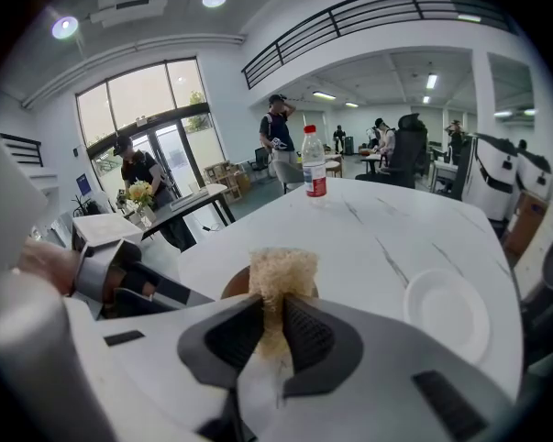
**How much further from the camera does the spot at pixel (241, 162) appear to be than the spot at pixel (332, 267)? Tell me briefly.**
Looks like 3.49 m.

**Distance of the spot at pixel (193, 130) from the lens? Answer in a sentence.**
It's 3.17 m away.

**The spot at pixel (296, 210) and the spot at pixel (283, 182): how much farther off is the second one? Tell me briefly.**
Roughly 1.08 m.

